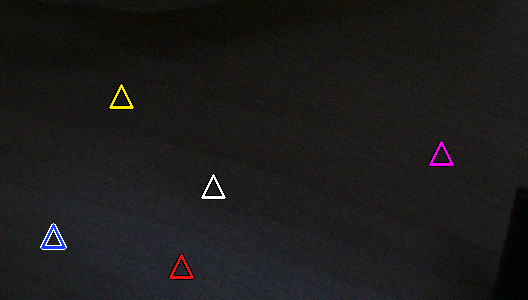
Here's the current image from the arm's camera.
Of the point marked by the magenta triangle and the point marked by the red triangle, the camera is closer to the point marked by the red triangle.
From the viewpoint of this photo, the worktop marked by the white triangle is 111 millimeters away.
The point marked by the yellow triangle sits 118 millimeters from the camera.
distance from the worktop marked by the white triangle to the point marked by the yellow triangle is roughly 30 millimeters
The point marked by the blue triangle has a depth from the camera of 101 millimeters.
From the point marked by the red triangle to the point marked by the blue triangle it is 26 millimeters.
